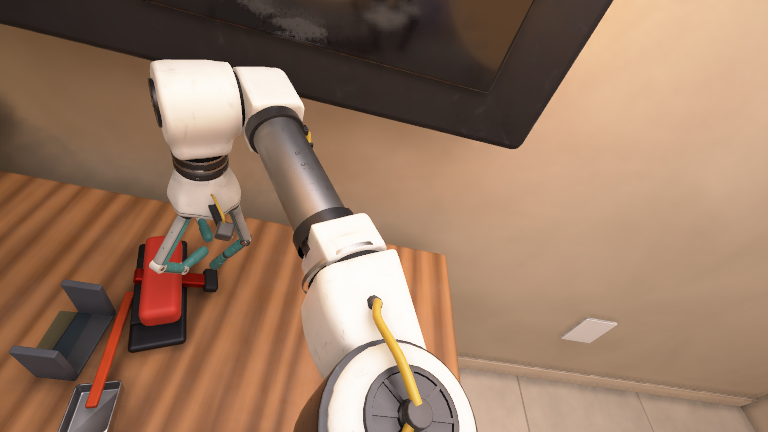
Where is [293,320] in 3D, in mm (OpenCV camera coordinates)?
(-164, 190, 668)

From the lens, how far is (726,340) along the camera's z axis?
52.14 inches

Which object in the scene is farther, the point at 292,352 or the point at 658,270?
the point at 658,270

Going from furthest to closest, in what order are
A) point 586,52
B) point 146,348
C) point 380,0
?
1. point 586,52
2. point 146,348
3. point 380,0

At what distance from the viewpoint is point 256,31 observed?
0.439 m

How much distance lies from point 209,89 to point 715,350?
6.099 feet

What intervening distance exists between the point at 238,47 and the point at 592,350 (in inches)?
61.00

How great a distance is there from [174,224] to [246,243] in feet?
0.351

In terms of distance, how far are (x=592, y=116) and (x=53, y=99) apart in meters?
1.040

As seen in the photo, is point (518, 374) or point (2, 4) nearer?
point (2, 4)

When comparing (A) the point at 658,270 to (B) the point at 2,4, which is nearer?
(B) the point at 2,4

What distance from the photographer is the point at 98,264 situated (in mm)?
646

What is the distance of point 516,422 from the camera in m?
1.438

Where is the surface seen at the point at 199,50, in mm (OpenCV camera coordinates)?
(-229, -206, 457)

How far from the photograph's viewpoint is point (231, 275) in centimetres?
69.7

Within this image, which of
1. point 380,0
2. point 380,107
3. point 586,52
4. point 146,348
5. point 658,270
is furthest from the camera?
point 658,270

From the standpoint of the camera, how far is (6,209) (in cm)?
67.2

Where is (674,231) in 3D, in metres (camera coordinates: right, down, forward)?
(0.732, 0.039, 0.926)

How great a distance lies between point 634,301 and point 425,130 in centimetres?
93.4

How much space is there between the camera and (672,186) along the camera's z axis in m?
0.822

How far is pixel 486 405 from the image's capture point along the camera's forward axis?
1.454 metres

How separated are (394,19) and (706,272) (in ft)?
3.818

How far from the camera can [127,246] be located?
2.241 feet
